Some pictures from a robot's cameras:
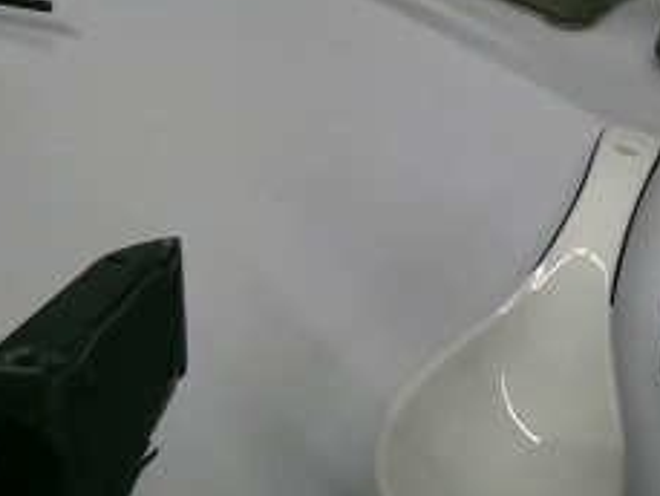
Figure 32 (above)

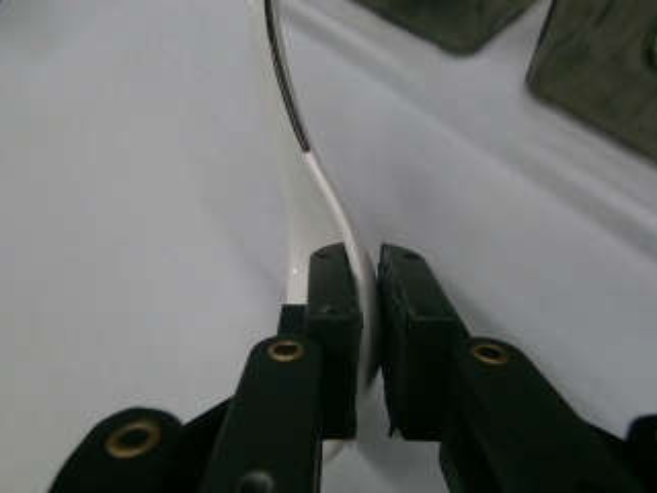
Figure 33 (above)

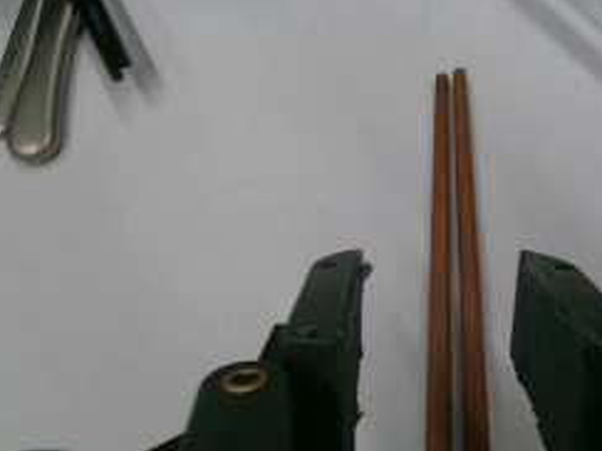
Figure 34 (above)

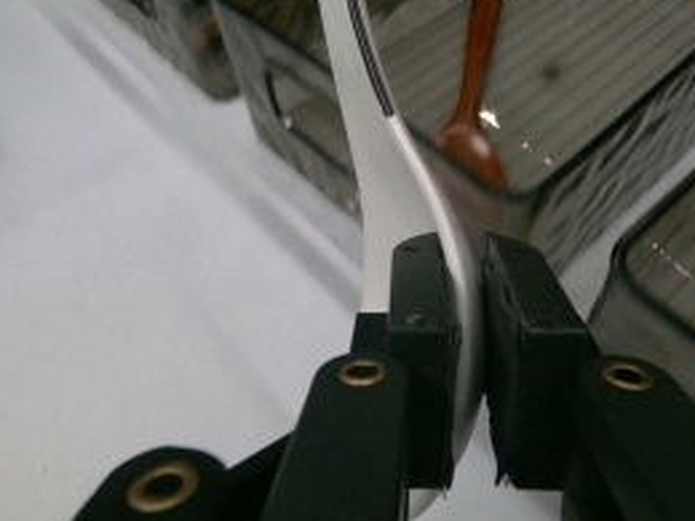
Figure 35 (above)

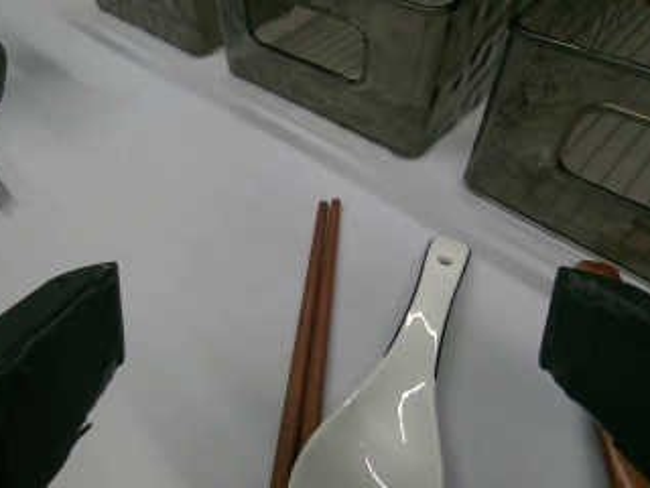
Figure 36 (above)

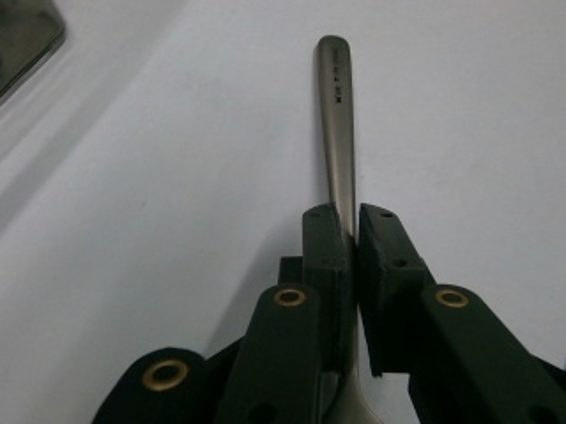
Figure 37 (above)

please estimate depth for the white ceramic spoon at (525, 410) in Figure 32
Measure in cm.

Around 12.0 cm.

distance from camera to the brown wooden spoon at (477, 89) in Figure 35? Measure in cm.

Around 26.8 cm.

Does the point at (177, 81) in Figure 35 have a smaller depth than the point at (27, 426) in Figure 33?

Nope.

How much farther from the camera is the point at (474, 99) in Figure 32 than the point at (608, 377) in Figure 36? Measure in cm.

11.7 cm.

